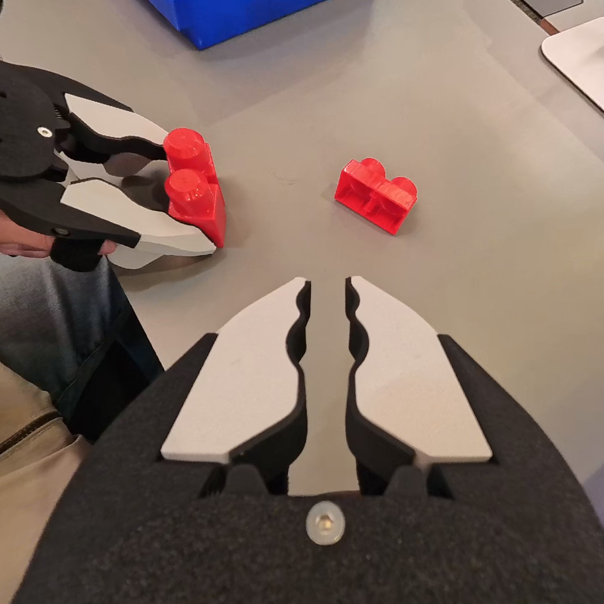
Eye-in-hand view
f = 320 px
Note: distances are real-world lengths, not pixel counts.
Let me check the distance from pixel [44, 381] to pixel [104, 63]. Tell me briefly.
~0.356m

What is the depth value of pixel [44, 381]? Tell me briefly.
Somewhere near 0.411m.

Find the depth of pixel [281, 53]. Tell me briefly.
Depth: 0.345m.

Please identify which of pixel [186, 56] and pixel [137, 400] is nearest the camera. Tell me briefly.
Pixel [137, 400], it seems.

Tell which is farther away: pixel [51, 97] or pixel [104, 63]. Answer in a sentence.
Pixel [104, 63] is further away.

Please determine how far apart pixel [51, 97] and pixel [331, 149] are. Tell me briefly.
Just about 0.205m.

